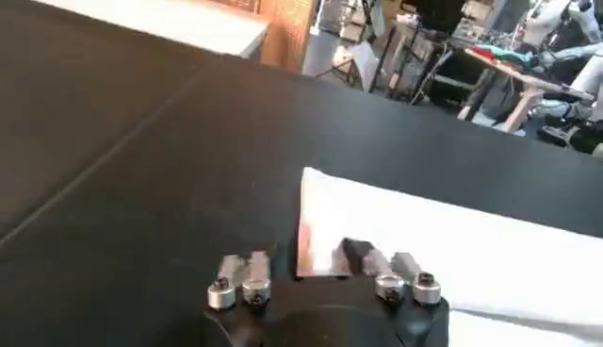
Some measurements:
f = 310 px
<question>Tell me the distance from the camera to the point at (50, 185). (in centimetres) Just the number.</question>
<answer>23.7</answer>
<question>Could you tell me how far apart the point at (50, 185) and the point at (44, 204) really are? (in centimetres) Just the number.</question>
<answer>2.1</answer>
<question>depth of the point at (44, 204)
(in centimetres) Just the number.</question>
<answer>22.3</answer>
